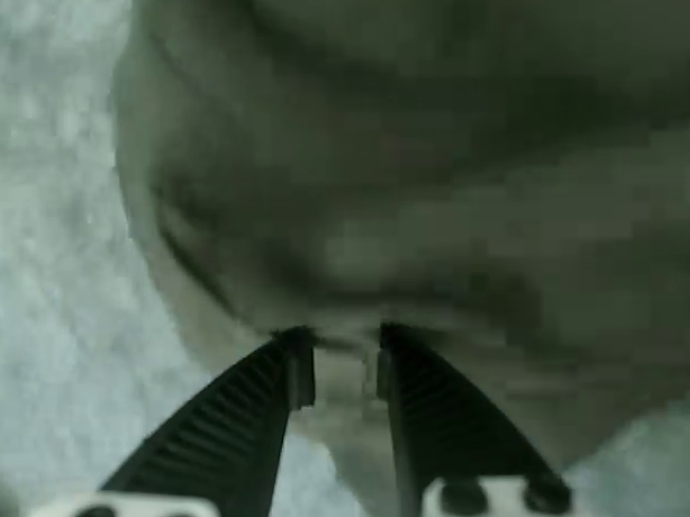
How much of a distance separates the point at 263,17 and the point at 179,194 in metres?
0.04

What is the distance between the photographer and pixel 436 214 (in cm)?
11.8

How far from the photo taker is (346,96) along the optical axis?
0.359 feet

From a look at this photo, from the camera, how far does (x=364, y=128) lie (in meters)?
0.11

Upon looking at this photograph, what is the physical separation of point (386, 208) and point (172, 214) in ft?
0.16

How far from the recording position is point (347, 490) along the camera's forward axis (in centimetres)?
16.0

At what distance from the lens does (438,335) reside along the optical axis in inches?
5.04

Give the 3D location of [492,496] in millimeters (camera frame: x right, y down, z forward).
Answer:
(21, 34, 75)

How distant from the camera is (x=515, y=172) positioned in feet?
0.38

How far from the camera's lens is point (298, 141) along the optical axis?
113mm

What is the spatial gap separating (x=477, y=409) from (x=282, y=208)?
0.06 m

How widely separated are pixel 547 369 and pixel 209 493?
90 millimetres

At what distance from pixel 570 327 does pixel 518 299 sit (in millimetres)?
15

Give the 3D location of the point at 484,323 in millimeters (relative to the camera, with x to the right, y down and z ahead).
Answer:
(34, 16, 127)

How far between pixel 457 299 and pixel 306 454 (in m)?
0.07

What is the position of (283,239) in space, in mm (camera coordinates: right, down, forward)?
(-15, -4, 121)

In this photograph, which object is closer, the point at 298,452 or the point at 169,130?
the point at 169,130

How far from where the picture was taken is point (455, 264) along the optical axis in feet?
0.40

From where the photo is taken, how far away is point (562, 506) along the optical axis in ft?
0.24
